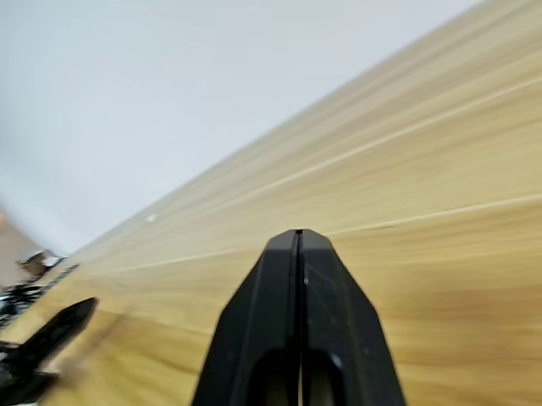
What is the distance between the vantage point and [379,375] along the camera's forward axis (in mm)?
52

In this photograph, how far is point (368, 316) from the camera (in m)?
0.062

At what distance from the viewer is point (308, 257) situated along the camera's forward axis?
7.2cm

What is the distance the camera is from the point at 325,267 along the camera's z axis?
7.0 cm

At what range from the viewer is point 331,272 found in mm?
69

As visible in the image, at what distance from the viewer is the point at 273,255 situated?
0.243 ft

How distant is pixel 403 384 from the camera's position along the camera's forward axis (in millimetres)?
79
